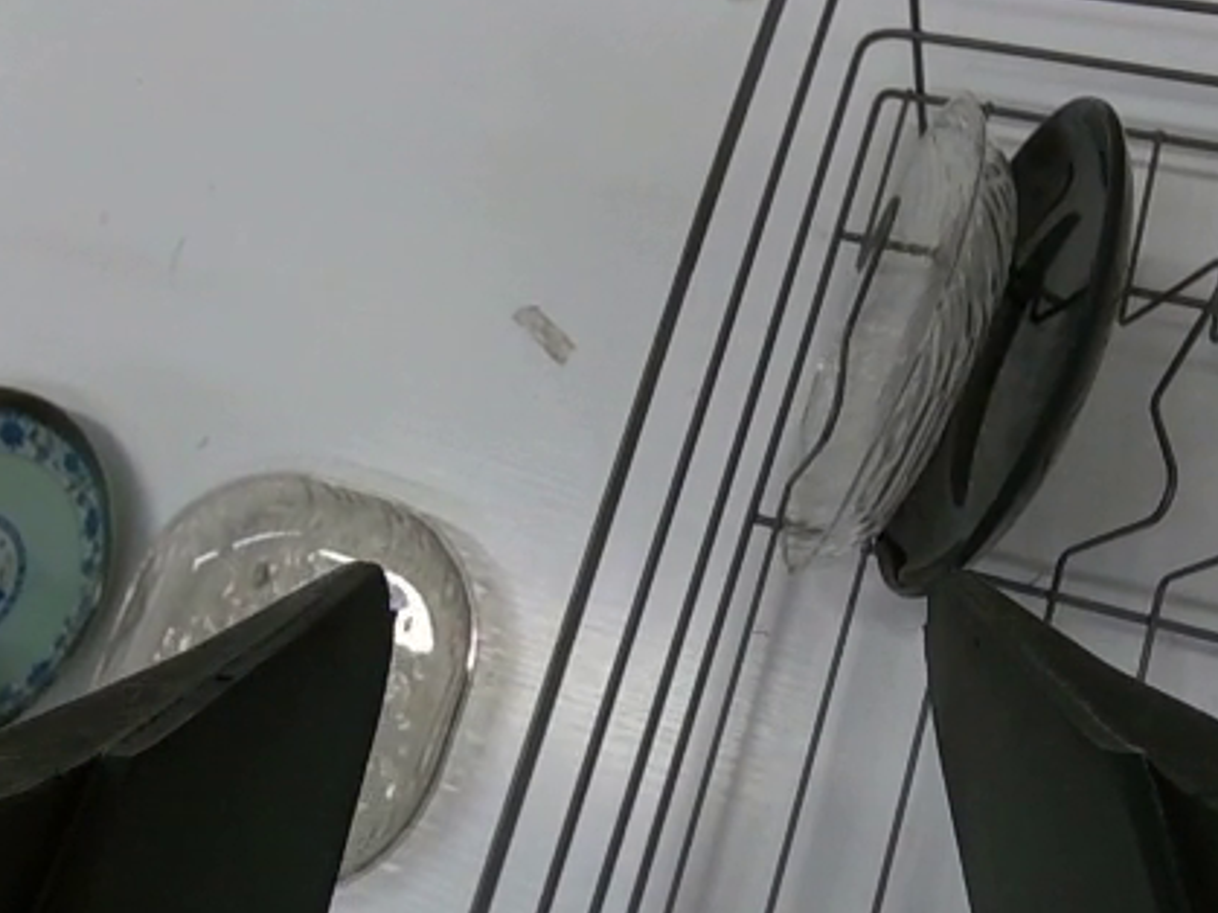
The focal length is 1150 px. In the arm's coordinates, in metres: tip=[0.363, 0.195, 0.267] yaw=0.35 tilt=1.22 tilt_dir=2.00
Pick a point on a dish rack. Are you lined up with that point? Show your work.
Dish rack: at (731, 251)
Where the gripper would land, going straight down: (831, 750)
Offset right in the picture ≈ -0.031 m
Offset up in the picture ≈ 0.186 m
Picture right, in the arm's axes = (cos(yaw), sin(yaw)) = (cos(0.35), sin(0.35)) = (0.939, 0.343)
Picture up, in the arm's axes = (-sin(yaw), cos(yaw)) = (-0.343, 0.939)
Move = offset right * picture right + offset up * picture up = -0.031 * (0.939, 0.343) + 0.186 * (-0.343, 0.939) = (-0.093, 0.164) m
New position = tip + move = (0.363, 0.195) + (-0.093, 0.164) = (0.270, 0.359) m
Length of the move = sqrt((-0.093)^2 + 0.164^2) = 0.189 m
Lined up (within 0.02 m)? 0.189 >= 0.02, so no
